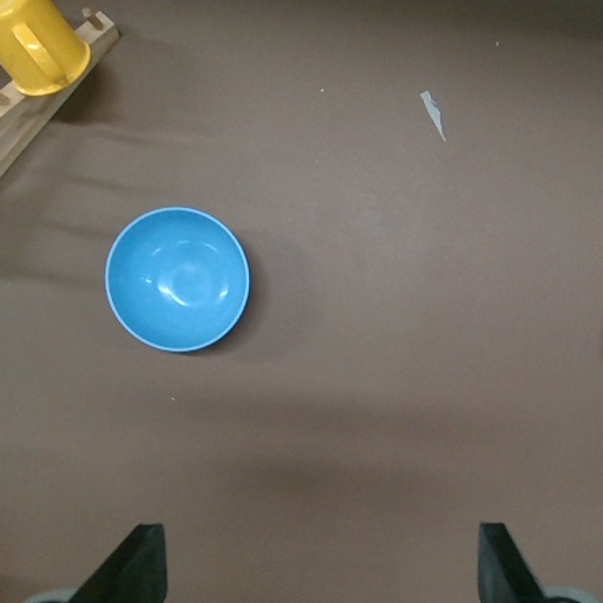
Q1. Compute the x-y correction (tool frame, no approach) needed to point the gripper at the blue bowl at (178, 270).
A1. left by 16.9 cm, up by 9.4 cm

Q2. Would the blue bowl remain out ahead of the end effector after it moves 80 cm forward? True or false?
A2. false

